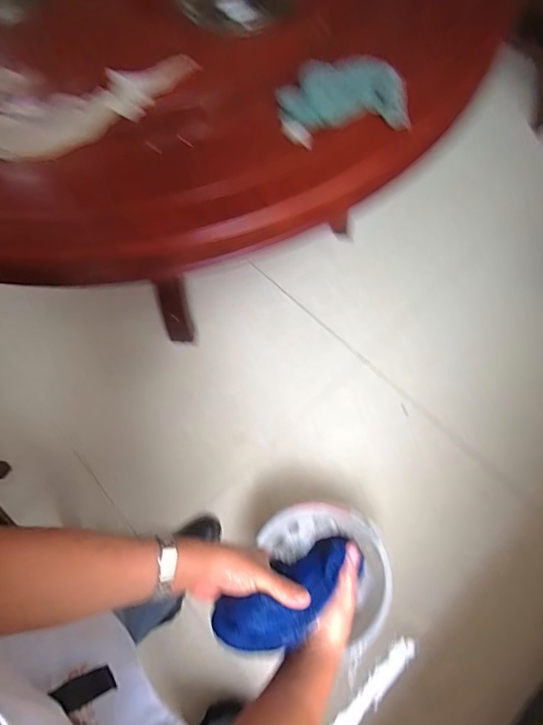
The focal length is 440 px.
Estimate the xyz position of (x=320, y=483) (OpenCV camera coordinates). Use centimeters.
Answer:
(14.7, 36.1, 129.9)

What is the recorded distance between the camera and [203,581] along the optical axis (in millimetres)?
437

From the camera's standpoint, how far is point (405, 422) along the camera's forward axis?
1.281 meters

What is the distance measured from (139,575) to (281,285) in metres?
1.170

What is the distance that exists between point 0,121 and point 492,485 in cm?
147.1

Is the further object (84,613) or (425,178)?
(425,178)

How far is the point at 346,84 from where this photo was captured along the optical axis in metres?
0.713

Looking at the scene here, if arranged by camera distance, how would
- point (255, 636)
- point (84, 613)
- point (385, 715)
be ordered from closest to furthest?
1. point (84, 613)
2. point (255, 636)
3. point (385, 715)

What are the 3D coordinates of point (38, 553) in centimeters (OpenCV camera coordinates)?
(-19.0, 15.6, 35.8)

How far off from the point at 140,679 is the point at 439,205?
1.545 meters

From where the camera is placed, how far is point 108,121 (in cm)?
76.2

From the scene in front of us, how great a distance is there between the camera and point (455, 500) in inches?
50.26

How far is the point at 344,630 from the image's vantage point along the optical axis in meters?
0.476

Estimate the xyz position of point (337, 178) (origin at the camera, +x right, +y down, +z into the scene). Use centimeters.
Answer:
(9.6, -26.6, 64.7)

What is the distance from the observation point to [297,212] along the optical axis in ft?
2.091

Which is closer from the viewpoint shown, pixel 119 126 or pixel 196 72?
pixel 119 126

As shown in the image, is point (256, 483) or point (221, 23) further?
point (256, 483)

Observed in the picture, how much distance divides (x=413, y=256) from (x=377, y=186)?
0.819 m

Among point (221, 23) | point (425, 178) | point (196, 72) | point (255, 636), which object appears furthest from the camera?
point (425, 178)

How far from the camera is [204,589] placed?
0.439 meters

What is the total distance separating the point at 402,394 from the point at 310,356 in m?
0.306

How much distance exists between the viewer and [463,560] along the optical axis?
1.240m

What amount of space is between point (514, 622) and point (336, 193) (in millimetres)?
1148
